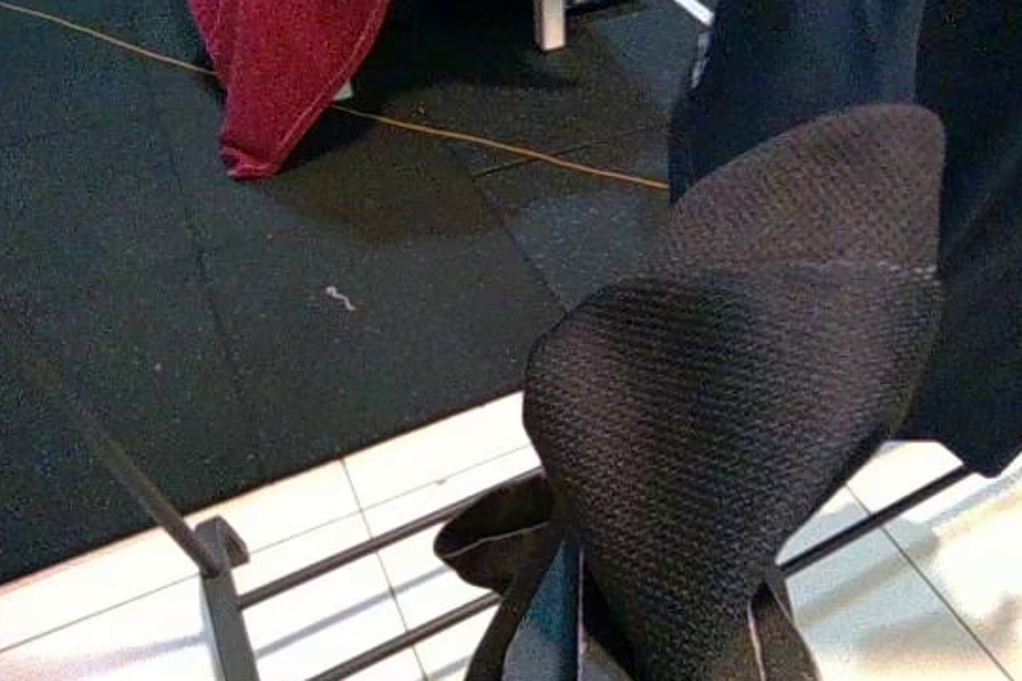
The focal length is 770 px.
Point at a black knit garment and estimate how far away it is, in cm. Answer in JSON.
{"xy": [714, 394], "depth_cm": 6.9}
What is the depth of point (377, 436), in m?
0.926
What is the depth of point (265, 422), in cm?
93.2
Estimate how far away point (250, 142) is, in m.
1.207
